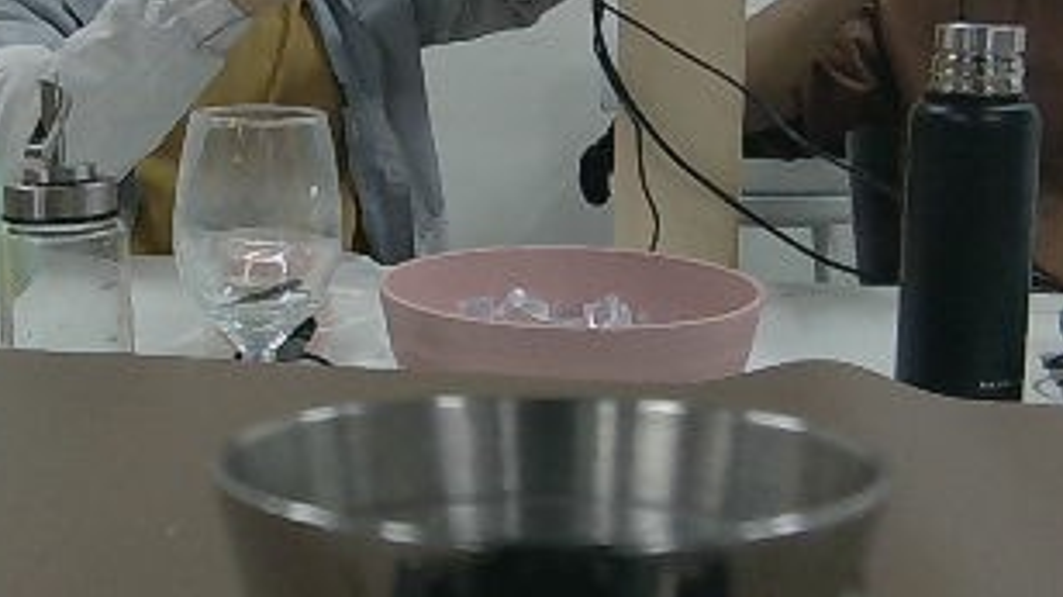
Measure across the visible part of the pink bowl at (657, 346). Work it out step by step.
True size ≈ 17.8 cm
Edge pixels: (383, 303), (756, 323)
Size in pixels = √((756 − 383)² + (323 − 303)²) = 374 px
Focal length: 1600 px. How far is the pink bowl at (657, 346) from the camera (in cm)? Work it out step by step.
Distance = focal length × true size ÷ size in pixels = 1600 × 17.8 ÷ 374 = 76.1 cm
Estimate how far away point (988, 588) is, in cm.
42.5
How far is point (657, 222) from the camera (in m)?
1.200
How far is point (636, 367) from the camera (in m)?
0.737
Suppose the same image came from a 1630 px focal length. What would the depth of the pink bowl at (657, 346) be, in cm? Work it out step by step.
Distance = focal length × true size ÷ size in pixels = 1630 × 17.8 ÷ 374 = 77.6 cm
